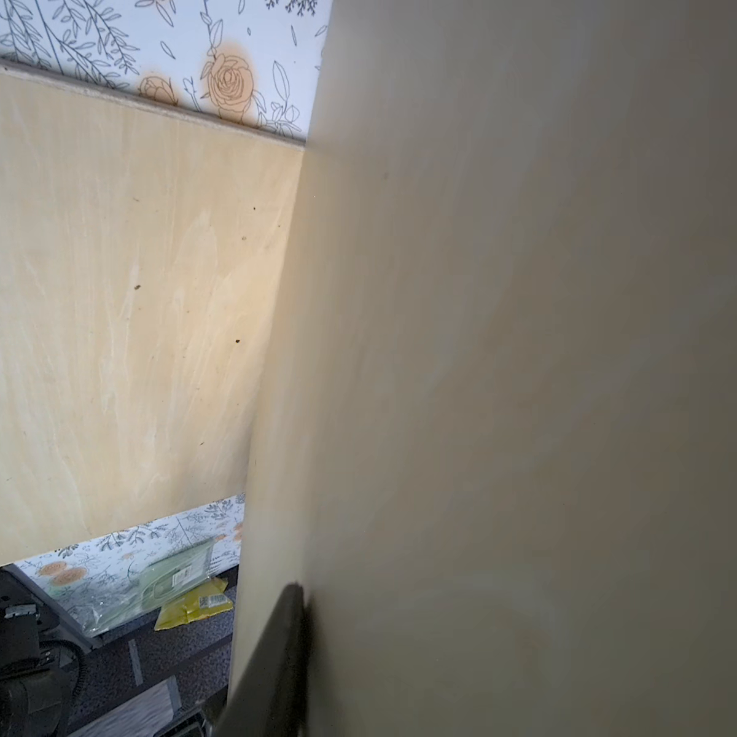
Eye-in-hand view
gripper to the plywood board near (71, 223): go left or go right? Reply in plain English.
That's left.
Find how much the plywood board near (71, 223) is above or below the end effector axis, per the wrist camera. Reply in plain English.
Offset is 4.9 centimeters up.
Advance the TCP 13 centimeters along its approach direction: would it remain short of the plywood board near (71, 223)? (Y/N)
Y.
